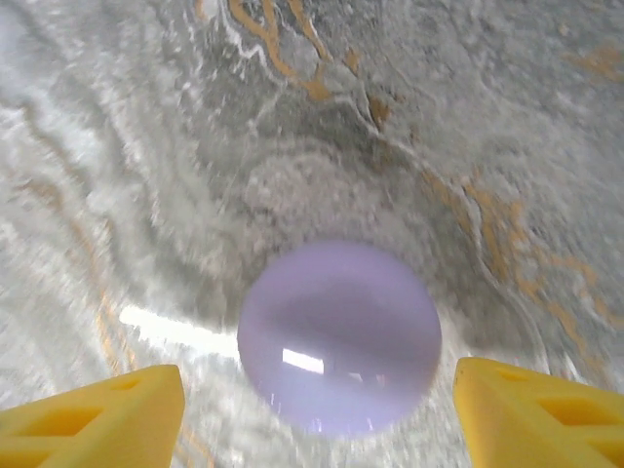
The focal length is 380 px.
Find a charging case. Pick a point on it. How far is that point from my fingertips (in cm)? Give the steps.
Where the fingertips would meet: pixel (317, 378), depth ≈ 9.3 cm
Charging case: pixel (339, 336), depth ≈ 8.8 cm
Ahead = object depth - fingertip depth = 8.8 - 9.3 = -0.5 cm
Right of the fingertips ≈ 0.5 cm
Down from the fingertips ≈ -1.2 cm
Total distance = sqrt(ahead^2 + right^2 + down^2) = sqrt((-0.5)^2 + 0.5^2 + (-1.2)^2) = 1.4 cm
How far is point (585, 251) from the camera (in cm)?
9.3
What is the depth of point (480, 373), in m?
0.080
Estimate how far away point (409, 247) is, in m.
0.098
